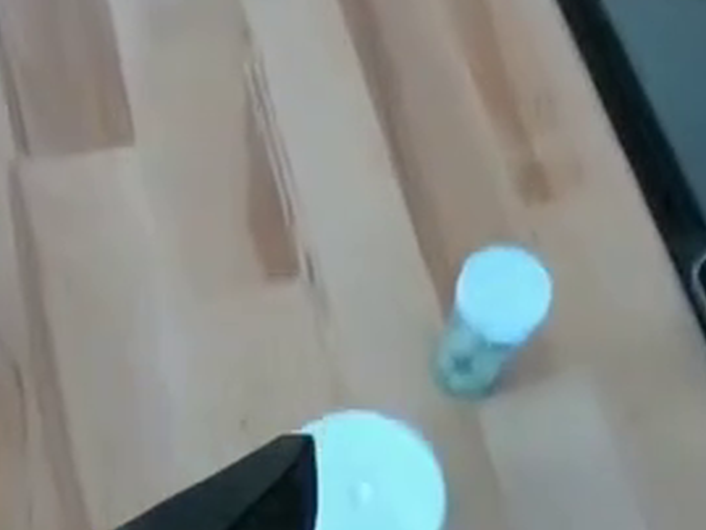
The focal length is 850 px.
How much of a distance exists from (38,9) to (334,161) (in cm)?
12.5

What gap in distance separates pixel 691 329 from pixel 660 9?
1394 mm

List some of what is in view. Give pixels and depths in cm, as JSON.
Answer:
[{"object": "small green-tinted bottle", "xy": [497, 313], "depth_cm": 23.4}]

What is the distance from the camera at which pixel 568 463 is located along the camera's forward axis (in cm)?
27.6

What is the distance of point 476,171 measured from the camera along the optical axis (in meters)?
0.327

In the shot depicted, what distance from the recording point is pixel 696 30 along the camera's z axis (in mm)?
1515

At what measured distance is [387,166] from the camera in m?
0.325

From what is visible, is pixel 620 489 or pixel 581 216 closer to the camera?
pixel 620 489

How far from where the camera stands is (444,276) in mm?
305

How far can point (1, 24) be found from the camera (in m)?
0.340

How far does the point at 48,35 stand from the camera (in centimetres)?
34.0

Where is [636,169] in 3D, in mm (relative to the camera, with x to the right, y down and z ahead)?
(114, -39, 333)

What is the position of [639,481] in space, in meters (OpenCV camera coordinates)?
(0.097, 0.073, 0.274)

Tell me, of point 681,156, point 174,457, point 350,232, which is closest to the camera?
point 174,457

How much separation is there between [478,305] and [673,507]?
0.107 m

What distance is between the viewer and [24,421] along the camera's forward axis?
0.271 metres

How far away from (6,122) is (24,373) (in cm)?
9.5

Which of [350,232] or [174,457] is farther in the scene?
[350,232]
